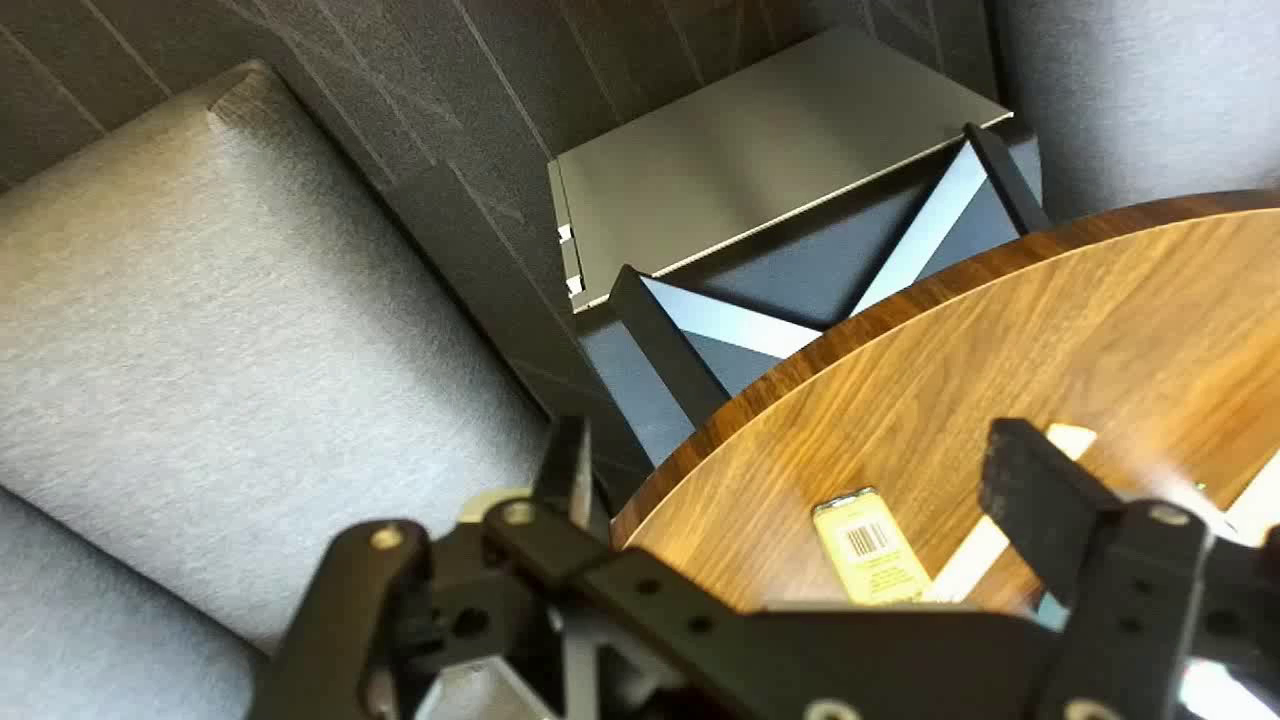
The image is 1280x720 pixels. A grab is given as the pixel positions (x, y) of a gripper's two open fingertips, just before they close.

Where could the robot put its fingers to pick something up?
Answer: [[814, 572], [927, 536]]

